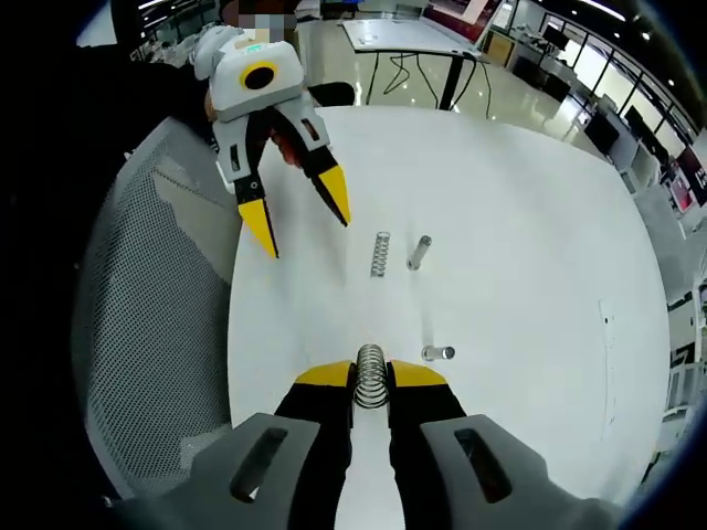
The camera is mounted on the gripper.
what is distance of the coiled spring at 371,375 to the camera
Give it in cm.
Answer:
11.6 cm.
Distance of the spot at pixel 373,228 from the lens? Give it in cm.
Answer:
29.0 cm.
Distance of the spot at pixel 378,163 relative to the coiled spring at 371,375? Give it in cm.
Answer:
30.6 cm.
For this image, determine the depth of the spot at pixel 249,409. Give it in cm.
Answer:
19.9 cm.
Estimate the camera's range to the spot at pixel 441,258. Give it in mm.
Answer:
274 mm.
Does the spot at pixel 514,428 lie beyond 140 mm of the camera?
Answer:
Yes.
